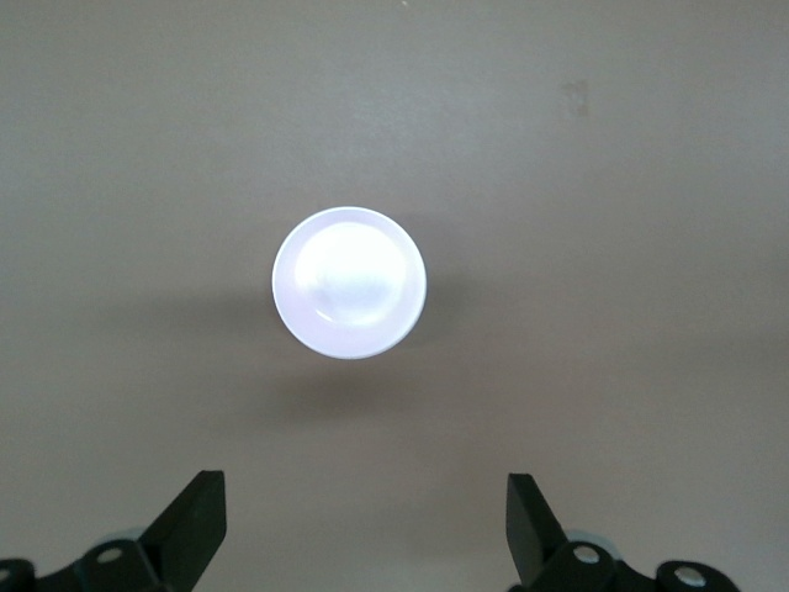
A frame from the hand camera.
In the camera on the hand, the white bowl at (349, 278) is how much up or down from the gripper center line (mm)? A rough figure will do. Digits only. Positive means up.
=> 60
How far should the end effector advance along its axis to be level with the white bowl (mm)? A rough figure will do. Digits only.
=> 252
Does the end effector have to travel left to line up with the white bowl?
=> Yes
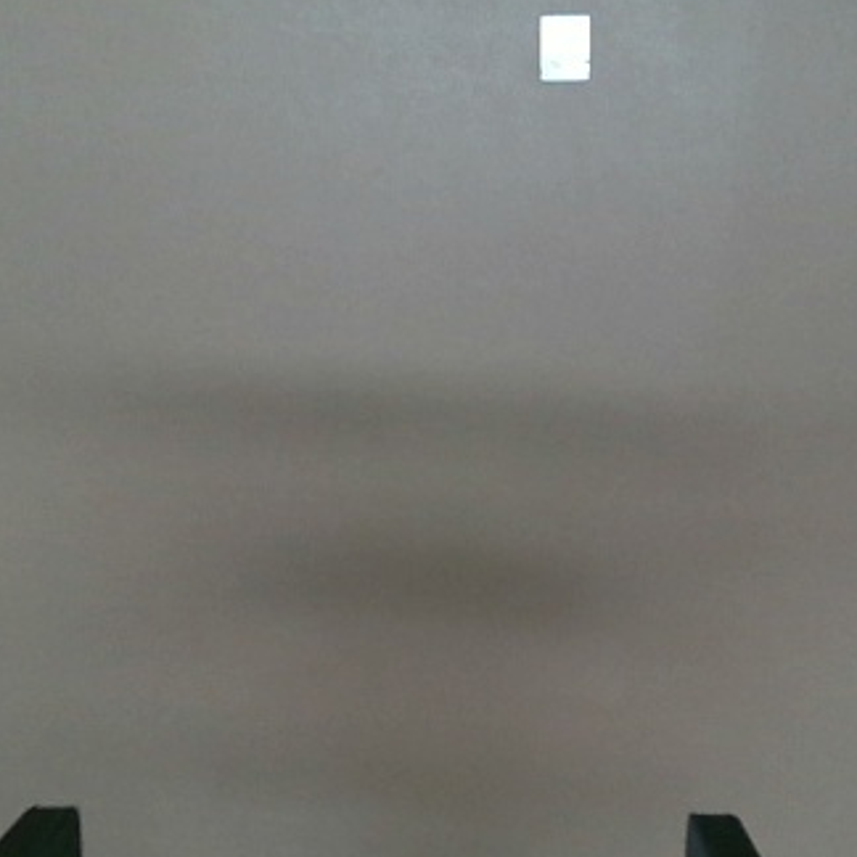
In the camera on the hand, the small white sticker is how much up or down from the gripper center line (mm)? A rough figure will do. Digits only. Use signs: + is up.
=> 230
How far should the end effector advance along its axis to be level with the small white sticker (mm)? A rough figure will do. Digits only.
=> 351
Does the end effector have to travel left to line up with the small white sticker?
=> No
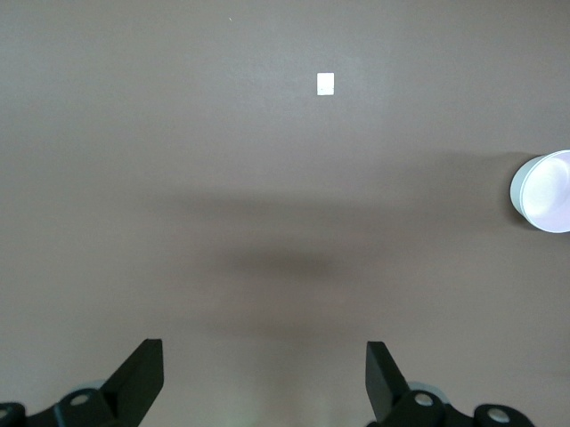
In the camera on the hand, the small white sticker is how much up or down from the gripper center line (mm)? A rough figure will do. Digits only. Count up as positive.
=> 230
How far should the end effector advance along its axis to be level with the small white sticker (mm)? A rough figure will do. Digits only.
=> 351
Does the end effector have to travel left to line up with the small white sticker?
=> No
